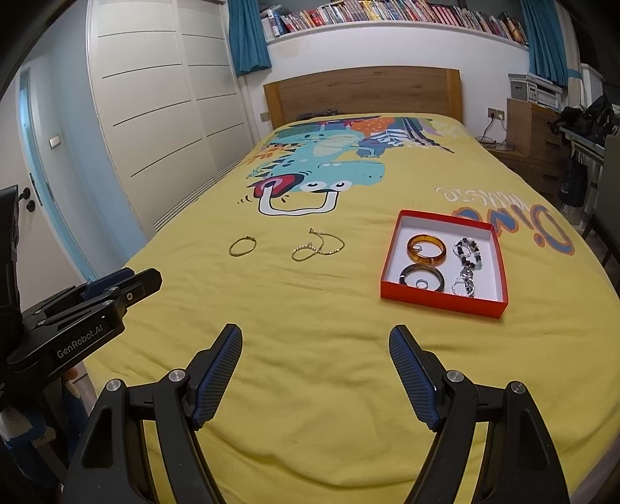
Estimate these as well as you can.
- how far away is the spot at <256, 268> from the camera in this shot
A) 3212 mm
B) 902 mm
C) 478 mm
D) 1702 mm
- C
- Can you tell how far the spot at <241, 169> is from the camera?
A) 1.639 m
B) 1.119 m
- B
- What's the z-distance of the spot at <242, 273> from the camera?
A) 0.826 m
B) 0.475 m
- B
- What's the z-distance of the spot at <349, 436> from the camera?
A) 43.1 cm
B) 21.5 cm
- B
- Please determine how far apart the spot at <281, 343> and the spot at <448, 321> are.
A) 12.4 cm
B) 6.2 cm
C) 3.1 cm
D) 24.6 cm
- D
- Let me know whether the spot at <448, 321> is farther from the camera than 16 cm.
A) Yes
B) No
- A
